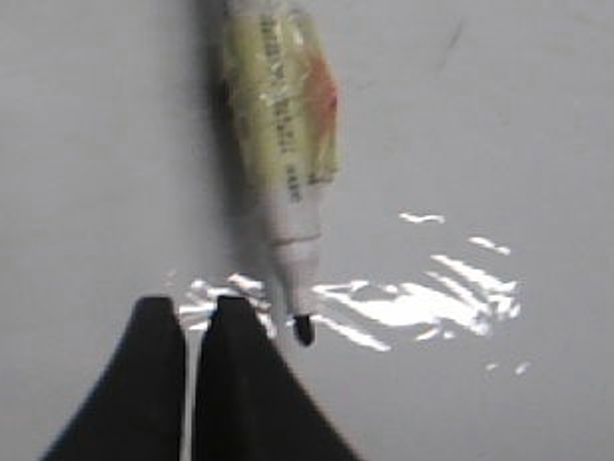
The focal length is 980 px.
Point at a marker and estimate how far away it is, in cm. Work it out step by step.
Location: (282, 86)
Edges: (230, 95), (330, 75)
Size in pixels = sqrt((330 - 230)**2 + (95 - 75)**2) = 102 px
Actual size ~ 2.7 cm
Distance = focal length * actual size / size in pixels = 980 * 2.7 / 102 = 25.9 cm
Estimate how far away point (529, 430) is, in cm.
25.7
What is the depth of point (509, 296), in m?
0.261
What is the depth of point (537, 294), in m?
0.262
